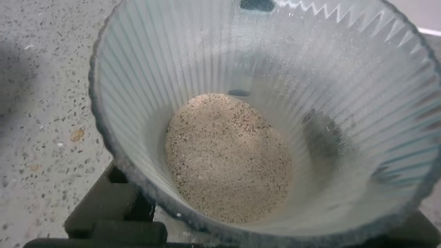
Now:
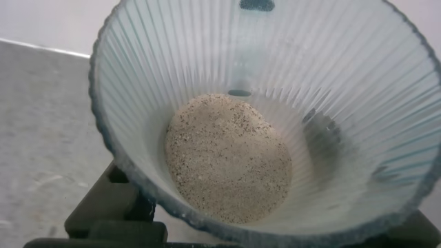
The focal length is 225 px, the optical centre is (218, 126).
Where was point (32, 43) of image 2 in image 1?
out of view
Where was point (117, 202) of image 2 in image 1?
on the gripper
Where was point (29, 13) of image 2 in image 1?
out of view
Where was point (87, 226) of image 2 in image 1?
on the gripper
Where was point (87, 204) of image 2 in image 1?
on the gripper
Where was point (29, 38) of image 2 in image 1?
out of view
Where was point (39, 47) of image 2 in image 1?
out of view
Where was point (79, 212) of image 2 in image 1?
on the gripper
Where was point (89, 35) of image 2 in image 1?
out of view
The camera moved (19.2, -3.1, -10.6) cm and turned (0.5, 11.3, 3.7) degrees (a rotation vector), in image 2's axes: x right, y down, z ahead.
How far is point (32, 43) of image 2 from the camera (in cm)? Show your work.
Match in image 1: out of view, so can't triangulate
Estimated depth ≈ 35.0 cm
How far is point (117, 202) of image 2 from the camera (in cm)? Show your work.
Match in image 1: it moves with the camera, so can't triangulate
Estimated depth ≈ 7.3 cm
